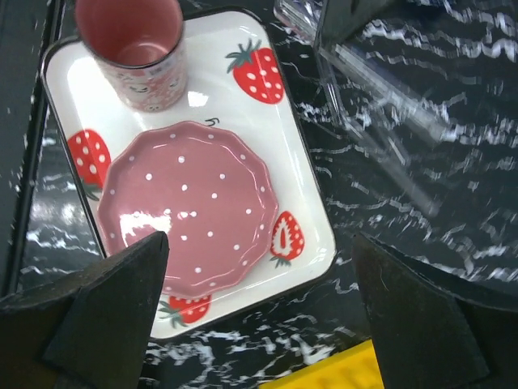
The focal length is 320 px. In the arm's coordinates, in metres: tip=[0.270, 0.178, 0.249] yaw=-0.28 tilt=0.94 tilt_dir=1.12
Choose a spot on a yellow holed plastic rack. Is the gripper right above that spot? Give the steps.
Yellow holed plastic rack: pixel (351, 369)
Spot straight below the gripper: (216, 224)
Offset right in the image ≈ 0.169 m
Offset up in the image ≈ -0.185 m
Image right, in the arm's axes = (cos(yaw), sin(yaw)) = (cos(-0.28), sin(-0.28)) = (0.961, -0.276)
Image up, in the arm's axes = (-sin(yaw), cos(yaw)) = (0.276, 0.961)
Move = offset right * image right + offset up * image up = 0.169 * (0.961, -0.276) + (-0.185) * (0.276, 0.961) = (0.111, -0.224) m
Target = tip + move = (0.270, 0.178) + (0.111, -0.224) = (0.381, -0.046) m
Distance to move = sqrt(0.111^2 + (-0.224)^2) = 0.250 m
Lined up (within 0.02 m)? 0.250 >= 0.02, so no
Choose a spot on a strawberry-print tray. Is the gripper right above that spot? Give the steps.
Strawberry-print tray: pixel (236, 92)
Spot straight below the gripper: (216, 224)
Offset right in the image ≈ 0.025 m
Offset up in the image ≈ 0.162 m
Image right, in the arm's axes = (cos(yaw), sin(yaw)) = (cos(-0.28), sin(-0.28)) = (0.961, -0.276)
Image up, in the arm's axes = (-sin(yaw), cos(yaw)) = (0.276, 0.961)
Move = offset right * image right + offset up * image up = 0.025 * (0.961, -0.276) + 0.162 * (0.276, 0.961) = (0.069, 0.149) m
Target = tip + move = (0.270, 0.178) + (0.069, 0.149) = (0.339, 0.327) m
Distance to move = sqrt(0.069^2 + 0.149^2) = 0.164 m
Lined up (within 0.02 m)? 0.164 >= 0.02, so no
